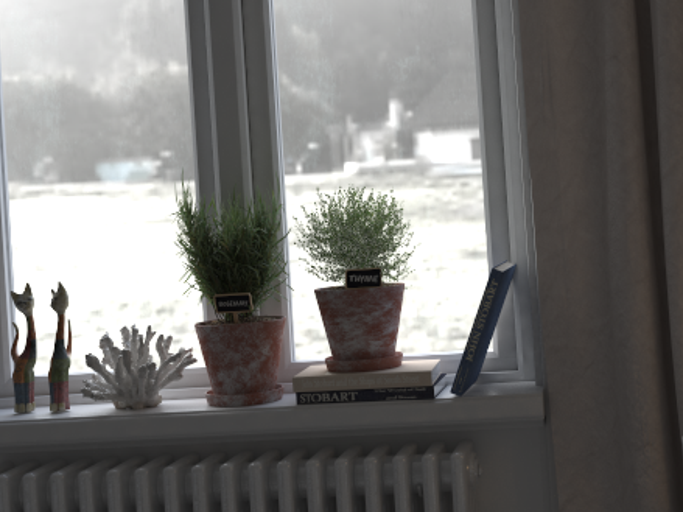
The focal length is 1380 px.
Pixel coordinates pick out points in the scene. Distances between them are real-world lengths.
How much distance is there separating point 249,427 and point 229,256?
29cm

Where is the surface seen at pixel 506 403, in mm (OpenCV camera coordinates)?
(268, 241, 2244)

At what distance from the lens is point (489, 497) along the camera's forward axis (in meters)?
2.35

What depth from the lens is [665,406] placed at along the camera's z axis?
215 cm

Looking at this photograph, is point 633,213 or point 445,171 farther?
point 445,171

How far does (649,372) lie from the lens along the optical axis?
7.02ft

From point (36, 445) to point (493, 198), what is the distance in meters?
0.89

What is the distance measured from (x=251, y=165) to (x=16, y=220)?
46 cm

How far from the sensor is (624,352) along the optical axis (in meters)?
2.15

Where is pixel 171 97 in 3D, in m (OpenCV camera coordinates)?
(-0.31, -0.29, 2.55)

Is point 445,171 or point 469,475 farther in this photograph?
point 445,171

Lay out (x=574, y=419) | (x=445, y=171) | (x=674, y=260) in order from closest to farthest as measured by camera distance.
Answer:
(x=674, y=260) < (x=574, y=419) < (x=445, y=171)

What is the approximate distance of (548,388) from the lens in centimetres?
225

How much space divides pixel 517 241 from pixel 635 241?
0.98 ft

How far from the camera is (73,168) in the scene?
2596mm

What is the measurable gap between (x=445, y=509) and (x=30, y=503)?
0.68 meters

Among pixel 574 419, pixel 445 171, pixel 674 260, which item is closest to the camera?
pixel 674 260

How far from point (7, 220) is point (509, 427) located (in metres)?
1.01

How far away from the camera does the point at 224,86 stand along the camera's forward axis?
248 cm

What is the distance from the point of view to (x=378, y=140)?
8.14 ft

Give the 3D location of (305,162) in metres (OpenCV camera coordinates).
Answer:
(-0.06, -0.17, 2.51)

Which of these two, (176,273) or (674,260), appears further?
(176,273)

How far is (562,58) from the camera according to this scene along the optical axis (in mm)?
2197
